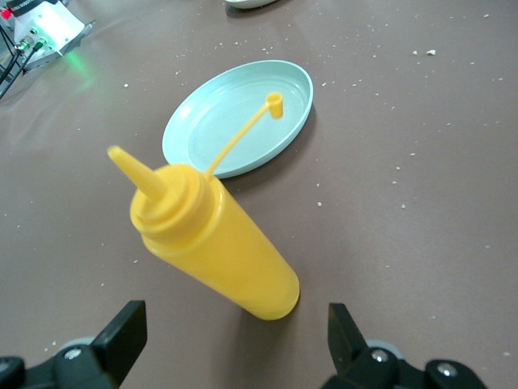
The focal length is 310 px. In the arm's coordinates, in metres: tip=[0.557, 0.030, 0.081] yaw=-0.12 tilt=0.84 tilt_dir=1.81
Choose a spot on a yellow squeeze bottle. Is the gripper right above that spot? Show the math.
Yellow squeeze bottle: pixel (211, 244)
Going straight down, the gripper lands at: (290, 345)
Error right in the image ≈ 0.004 m
Error up in the image ≈ 0.018 m
Image right, in the arm's axes = (cos(yaw), sin(yaw)) = (cos(-0.12), sin(-0.12)) = (0.993, -0.120)
Image up, in the arm's axes = (-sin(yaw), cos(yaw)) = (0.120, 0.993)
Move = error right × image right + error up × image up = 0.004 × (0.993, -0.120) + 0.018 × (0.120, 0.993) = (0.006, 0.017) m
Target = tip + move = (0.557, 0.030) + (0.006, 0.017) = (0.563, 0.047) m
Distance to move = √(0.006² + 0.017²) = 0.018 m
Lined up (within 0.02 m)? 0.018 < 0.02, so yes
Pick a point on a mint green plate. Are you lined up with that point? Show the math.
Mint green plate: pixel (235, 113)
Going straight down, the gripper lands at: (290, 345)
Error right in the image ≈ -0.052 m
Error up in the image ≈ 0.287 m
Image right, in the arm's axes = (cos(yaw), sin(yaw)) = (cos(-0.12), sin(-0.12)) = (0.993, -0.120)
Image up, in the arm's axes = (-sin(yaw), cos(yaw)) = (0.120, 0.993)
Move = error right × image right + error up × image up = -0.052 × (0.993, -0.120) + 0.287 × (0.120, 0.993) = (-0.017, 0.291) m
Target = tip + move = (0.557, 0.030) + (-0.017, 0.291) = (0.540, 0.321) m
Distance to move = √((-0.017)² + 0.291²) = 0.291 m
Lined up (within 0.02 m)? 0.291 ≥ 0.02, so no
